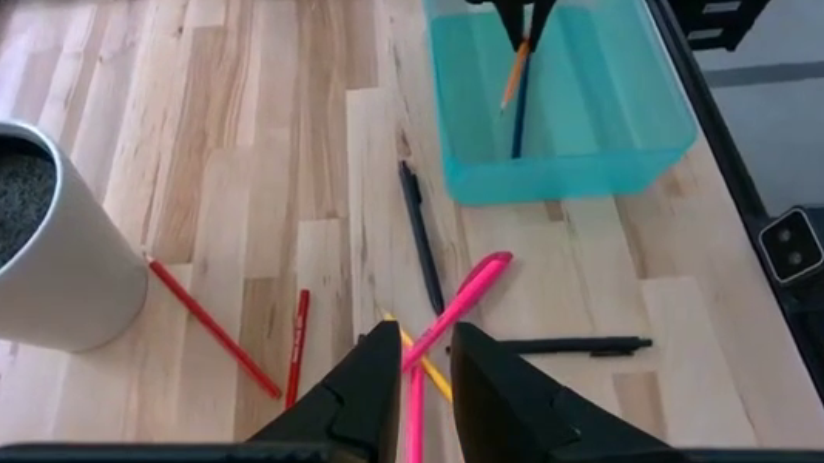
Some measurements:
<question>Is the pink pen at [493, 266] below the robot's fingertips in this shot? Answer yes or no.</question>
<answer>No.</answer>
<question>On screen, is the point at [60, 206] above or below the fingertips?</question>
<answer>The point at [60, 206] appears above the fingertips in the frame.</answer>
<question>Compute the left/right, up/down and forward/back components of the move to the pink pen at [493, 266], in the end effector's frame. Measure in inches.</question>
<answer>In the end effector's own frame, reaching the pink pen at [493, 266] takes a move of 2.7 inches to the right, 3.1 inches down and 10.3 inches forward.</answer>
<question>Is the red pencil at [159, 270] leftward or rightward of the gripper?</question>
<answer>Left, no doubt.</answer>
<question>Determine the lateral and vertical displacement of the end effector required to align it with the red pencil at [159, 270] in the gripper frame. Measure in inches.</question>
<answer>You'd move 7.8 inches to the left and 3.6 inches down.</answer>
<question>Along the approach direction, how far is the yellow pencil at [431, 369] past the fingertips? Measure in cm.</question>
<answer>21.4 centimetres or so.</answer>
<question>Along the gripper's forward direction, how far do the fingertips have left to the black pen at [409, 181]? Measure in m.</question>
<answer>Roughly 0.331 metres.</answer>
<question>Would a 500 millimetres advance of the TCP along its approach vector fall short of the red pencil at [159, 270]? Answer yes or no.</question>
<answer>no</answer>
